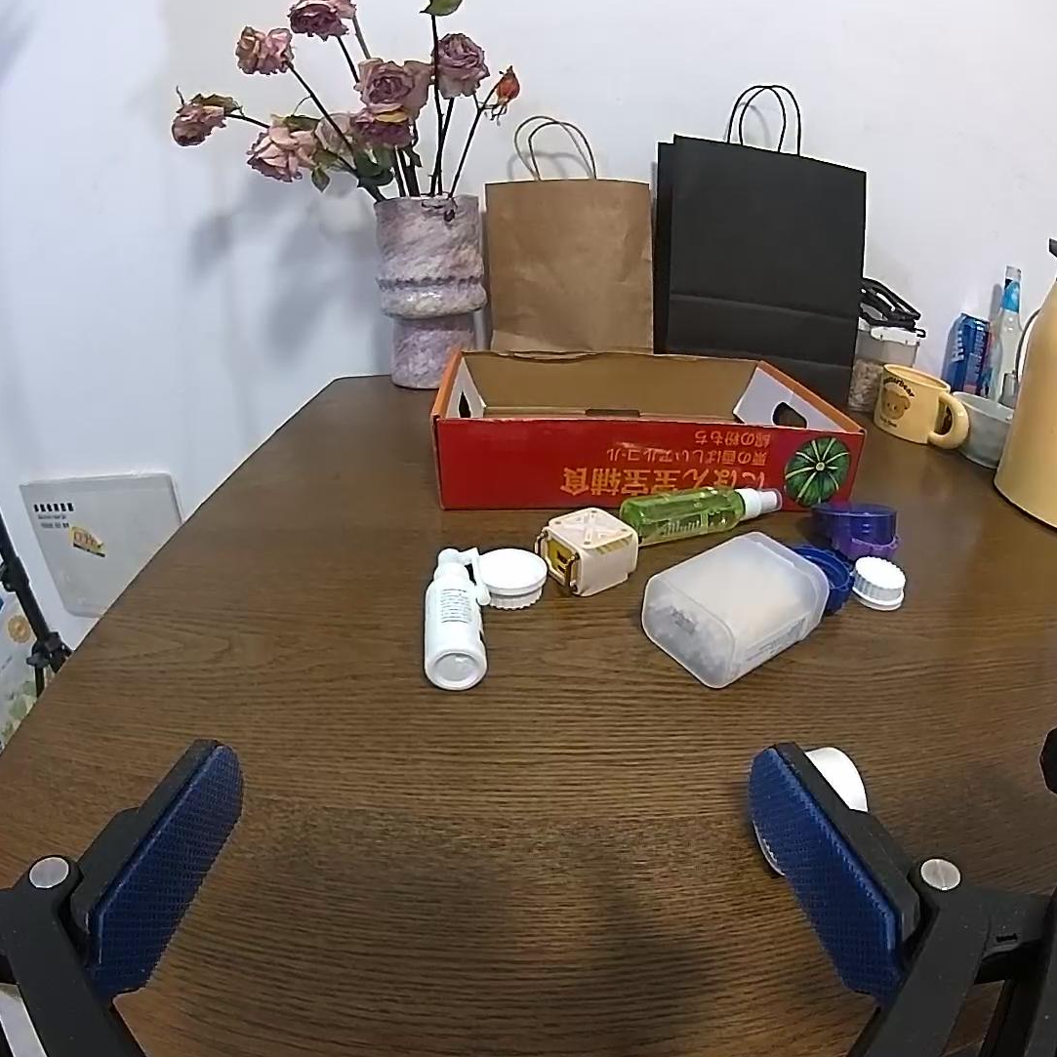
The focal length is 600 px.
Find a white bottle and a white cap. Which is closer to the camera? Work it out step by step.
White bottle: at (455, 616), depth ≈ 28.2 cm
White cap: at (515, 580), depth ≈ 32.7 cm
Compare the depths: 28.2 < 32.7
Closer to the camera: white bottle
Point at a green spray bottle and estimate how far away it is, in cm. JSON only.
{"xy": [694, 513], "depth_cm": 37.6}
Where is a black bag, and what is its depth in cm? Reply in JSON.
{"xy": [759, 253], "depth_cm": 58.3}
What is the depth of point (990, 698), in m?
0.245
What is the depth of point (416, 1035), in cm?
14.4
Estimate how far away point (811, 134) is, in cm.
56.5
